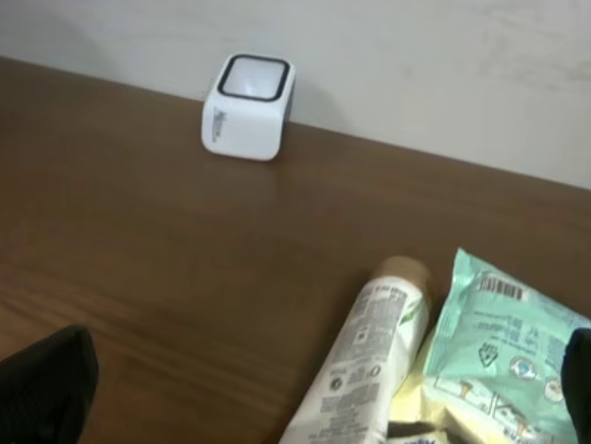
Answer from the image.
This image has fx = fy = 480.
> Break down the path from the hand to the tube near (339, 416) into its three gripper-frame parts.
6 mm to the right, 139 mm down and 97 mm forward from the fingertips.
> L/R offset to the green packet from the tips?
For the green packet: 94 mm to the right.
> How far forward along the tool axis does the green packet sit relative to the gripper's fingertips?
Approximately 125 mm.
